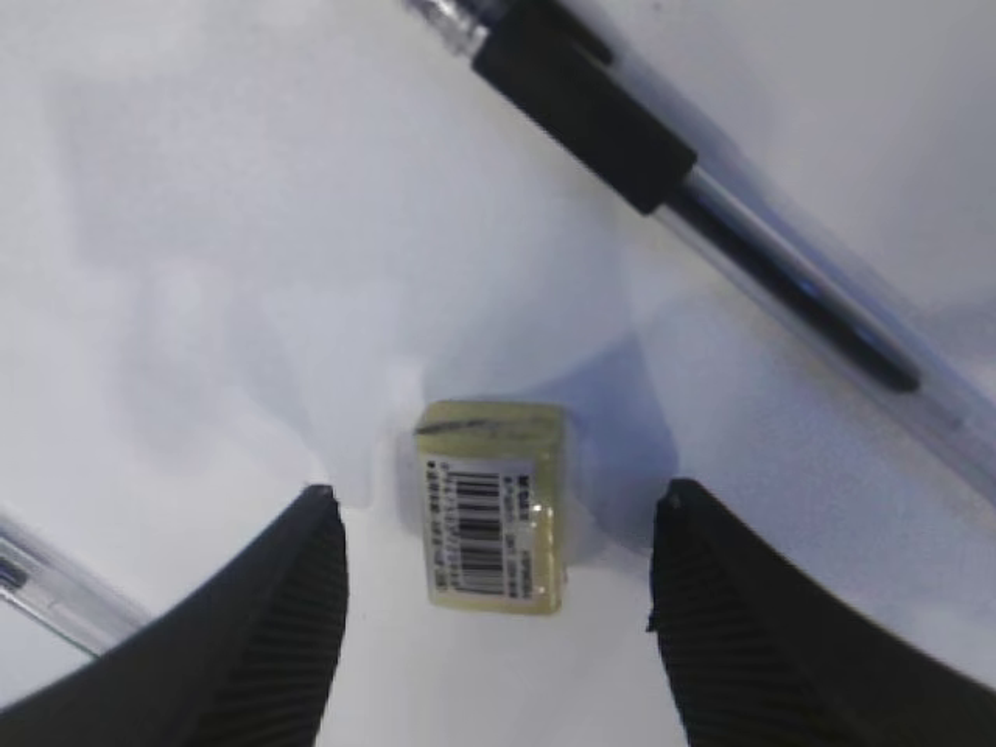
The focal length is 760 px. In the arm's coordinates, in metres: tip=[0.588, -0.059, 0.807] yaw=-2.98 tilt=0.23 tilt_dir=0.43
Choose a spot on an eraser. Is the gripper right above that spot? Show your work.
Eraser: at (487, 505)
Spot straight below the gripper: (494, 504)
Error right in the picture ≈ -0.001 m
Error up in the picture ≈ 0.001 m
Picture right, in the arm's axes = (cos(yaw), sin(yaw)) = (cos(-2.98), sin(-2.98)) = (-0.987, -0.161)
Picture up, in the arm's axes = (-sin(yaw), cos(yaw)) = (0.161, -0.987)
Move = error right × picture right + error up × picture up = -0.001 × (-0.987, -0.161) + 0.001 × (0.161, -0.987) = (0.001, -0.001) m
Target = tip + move = (0.588, -0.059) + (0.001, -0.001) = (0.589, -0.060) m
Distance to move = √(0.001² + (-0.001)²) = 0.001 m
Lined up (within 0.02 m)? 0.001 < 0.02, so yes
